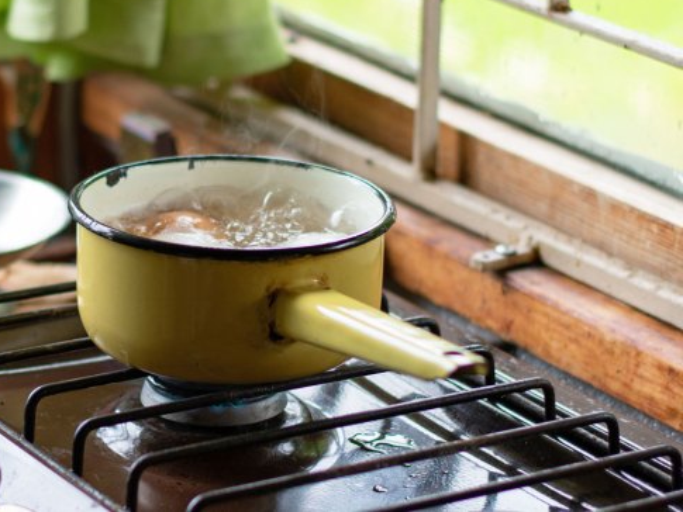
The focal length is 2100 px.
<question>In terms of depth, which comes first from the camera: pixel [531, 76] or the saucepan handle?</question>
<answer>saucepan handle</answer>
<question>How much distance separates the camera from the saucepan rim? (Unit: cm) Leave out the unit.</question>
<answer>107.1</answer>
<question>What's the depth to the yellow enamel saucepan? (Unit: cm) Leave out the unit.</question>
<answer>107.6</answer>
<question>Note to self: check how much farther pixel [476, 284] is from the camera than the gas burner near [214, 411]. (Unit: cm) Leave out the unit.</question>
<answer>23.2</answer>
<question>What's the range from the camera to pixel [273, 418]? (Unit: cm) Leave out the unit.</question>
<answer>118.0</answer>
